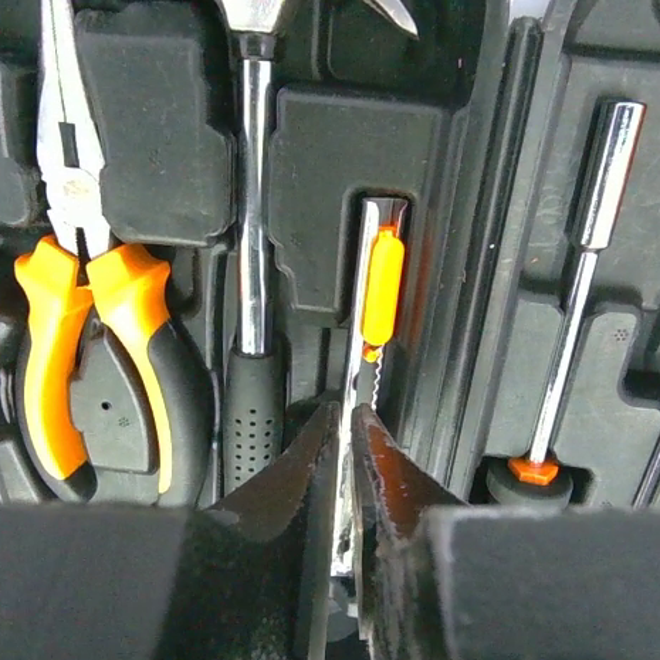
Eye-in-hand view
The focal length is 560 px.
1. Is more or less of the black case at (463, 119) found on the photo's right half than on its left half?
More
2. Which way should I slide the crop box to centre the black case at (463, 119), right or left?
Right
